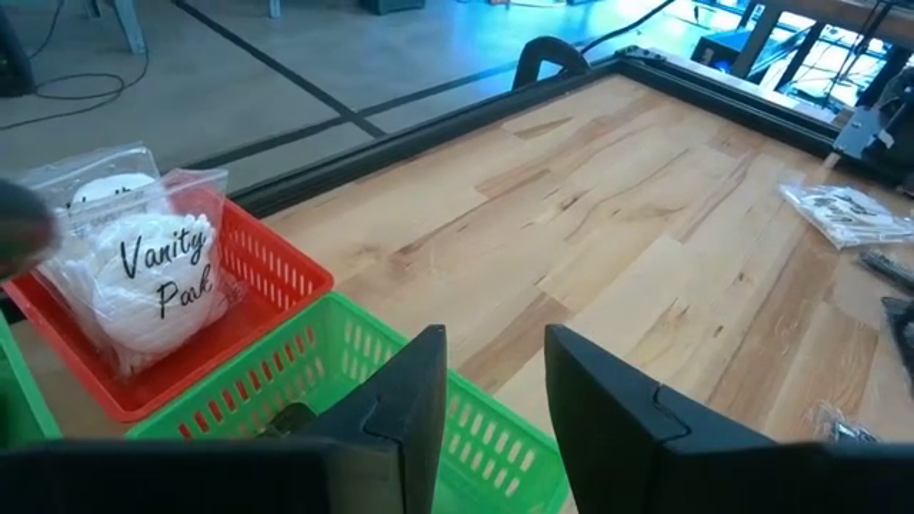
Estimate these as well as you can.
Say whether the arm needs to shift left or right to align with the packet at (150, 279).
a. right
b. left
b.
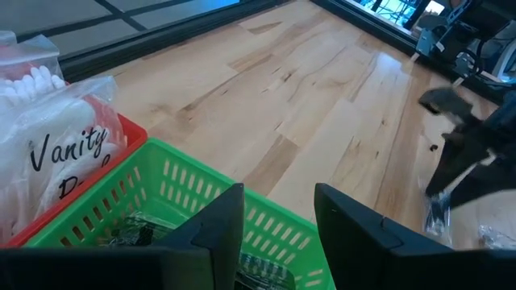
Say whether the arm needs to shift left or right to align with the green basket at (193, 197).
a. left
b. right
a.
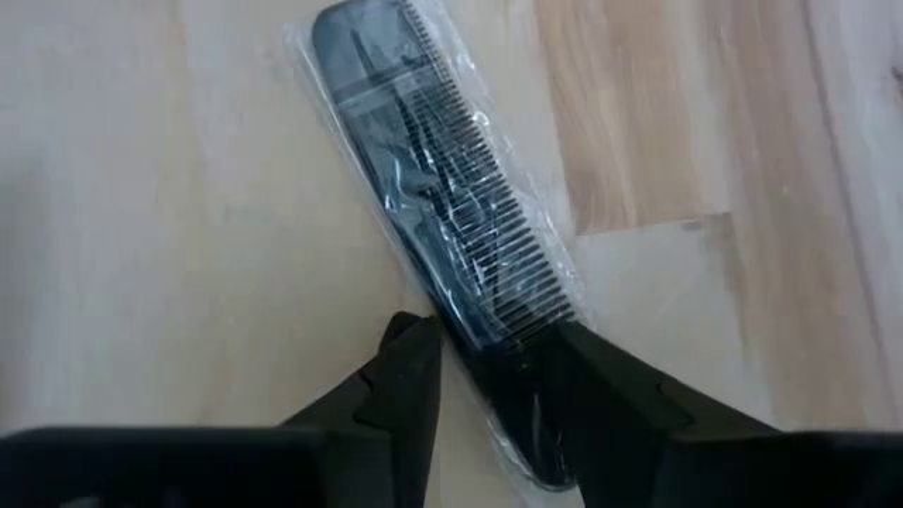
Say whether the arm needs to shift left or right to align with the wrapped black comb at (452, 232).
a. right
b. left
b.
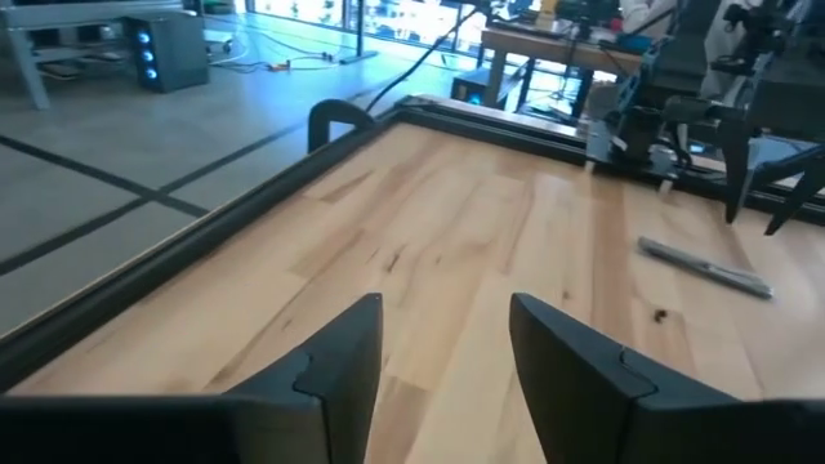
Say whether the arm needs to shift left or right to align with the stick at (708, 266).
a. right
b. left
a.
